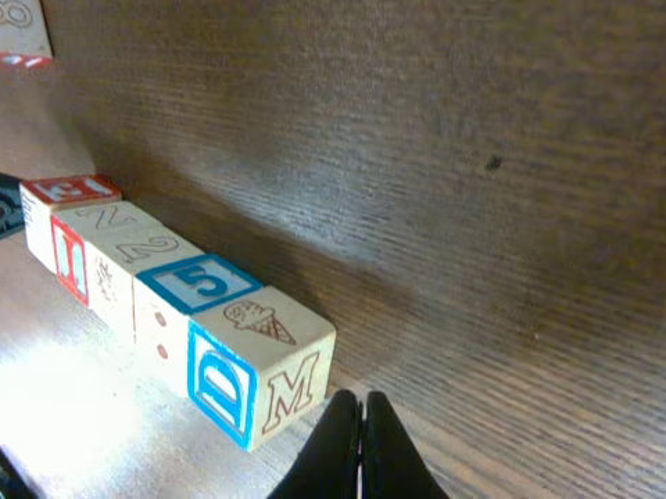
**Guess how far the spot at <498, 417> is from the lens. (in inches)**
4.1 in

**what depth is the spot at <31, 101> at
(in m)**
0.245 m

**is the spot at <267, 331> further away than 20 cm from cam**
No

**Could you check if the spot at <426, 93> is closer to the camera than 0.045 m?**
No

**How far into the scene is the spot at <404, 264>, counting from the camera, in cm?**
11.1 cm

